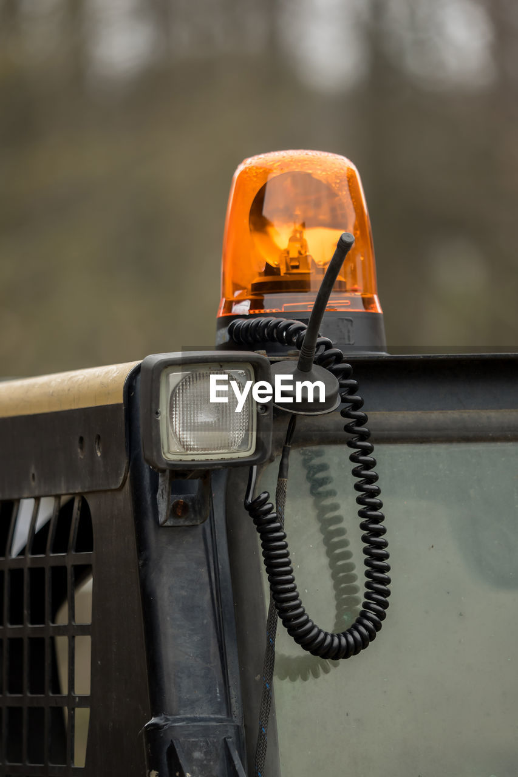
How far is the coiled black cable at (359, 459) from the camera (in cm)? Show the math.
Endpoints: (291, 320), (333, 660)
Physical size ≈ 31.0 cm
Size in pixels = sqrt((333 - 291)^2 + (660 - 320)^2) = 343 px
Focal length ≈ 3820 px
Depth = focal length * physical size / size in pixels = 3820 * 31.0 / 343 = 345.2 cm
